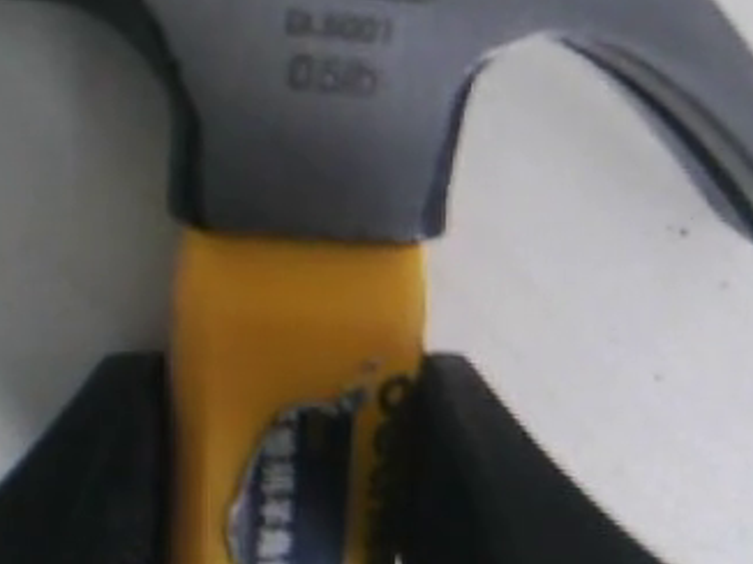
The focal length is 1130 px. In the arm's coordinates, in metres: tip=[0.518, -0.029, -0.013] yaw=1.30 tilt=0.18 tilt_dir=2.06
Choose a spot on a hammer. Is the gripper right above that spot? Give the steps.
Hammer: at (308, 1)
Going straight down, the gripper lands at: (296, 436)
Offset right in the image ≈ -0.001 m
Offset up in the image ≈ 0.048 m
Image right, in the arm's axes = (cos(yaw), sin(yaw)) = (cos(1.30), sin(1.30)) = (0.267, 0.964)
Image up, in the arm's axes = (-sin(yaw), cos(yaw)) = (-0.964, 0.267)
Move = offset right * image right + offset up * image up = -0.001 * (0.267, 0.964) + 0.048 * (-0.964, 0.267) = (-0.047, 0.012) m
Goal = tip + move = (0.518, -0.029) + (-0.047, 0.012) = (0.471, -0.017) m
Distance to move = sqrt((-0.047)^2 + 0.012^2) = 0.049 m
Lined up (within 0.02 m)? 0.049 >= 0.02, so no
